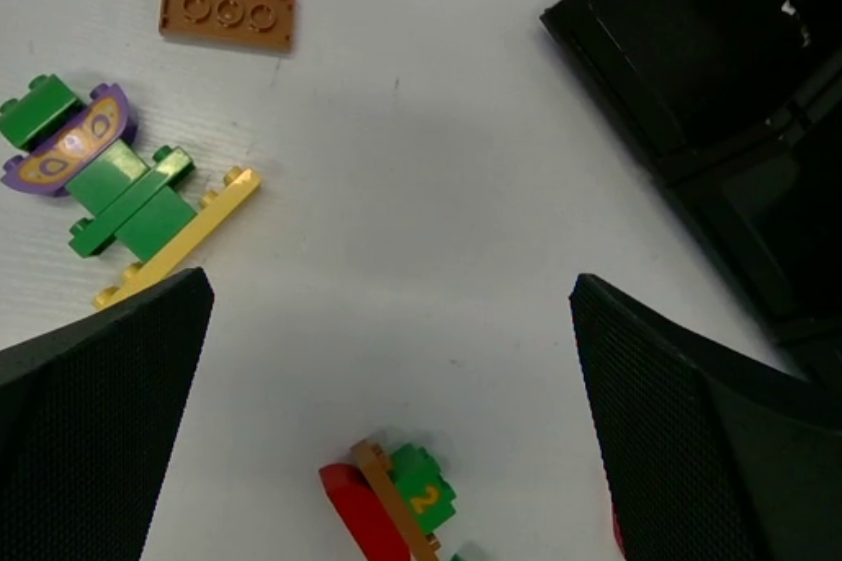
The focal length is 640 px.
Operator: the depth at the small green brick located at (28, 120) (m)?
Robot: 0.265
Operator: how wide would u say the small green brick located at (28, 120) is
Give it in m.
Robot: 0.018
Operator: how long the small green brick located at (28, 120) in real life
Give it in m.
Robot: 0.032
